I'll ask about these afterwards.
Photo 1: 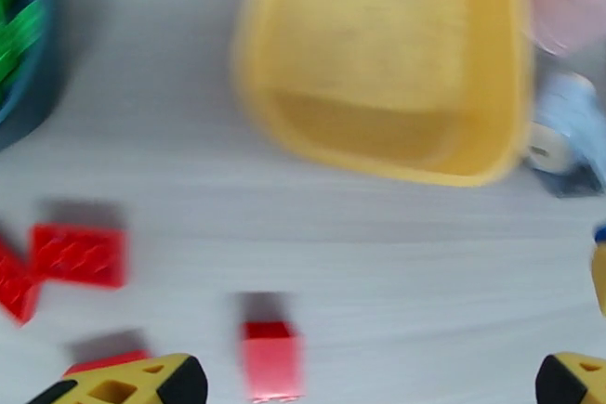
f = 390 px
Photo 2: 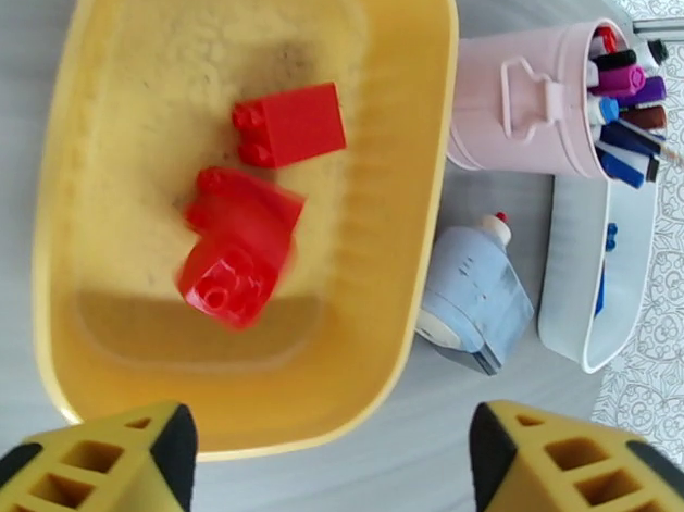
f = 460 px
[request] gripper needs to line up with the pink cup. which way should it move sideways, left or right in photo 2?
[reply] right
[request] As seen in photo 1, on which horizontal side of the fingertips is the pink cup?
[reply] right
